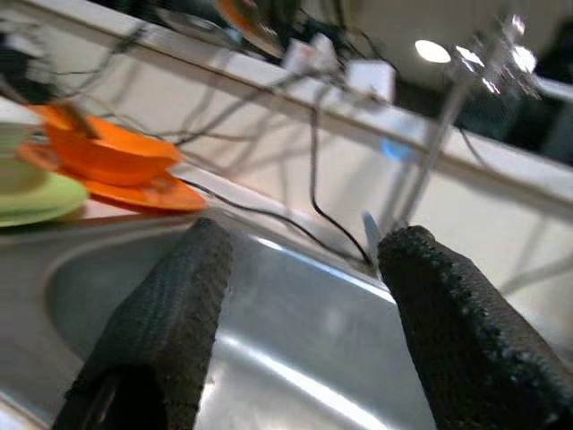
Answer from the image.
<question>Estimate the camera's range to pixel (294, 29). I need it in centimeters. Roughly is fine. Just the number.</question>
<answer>61</answer>
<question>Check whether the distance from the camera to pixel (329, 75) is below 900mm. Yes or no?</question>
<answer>yes</answer>
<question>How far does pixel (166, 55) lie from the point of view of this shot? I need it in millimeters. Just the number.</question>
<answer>636</answer>
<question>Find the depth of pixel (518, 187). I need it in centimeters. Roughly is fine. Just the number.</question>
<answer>49</answer>
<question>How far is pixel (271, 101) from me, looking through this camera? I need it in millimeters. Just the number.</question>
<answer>581</answer>
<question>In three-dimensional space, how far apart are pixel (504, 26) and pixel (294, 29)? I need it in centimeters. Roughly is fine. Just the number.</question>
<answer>38</answer>
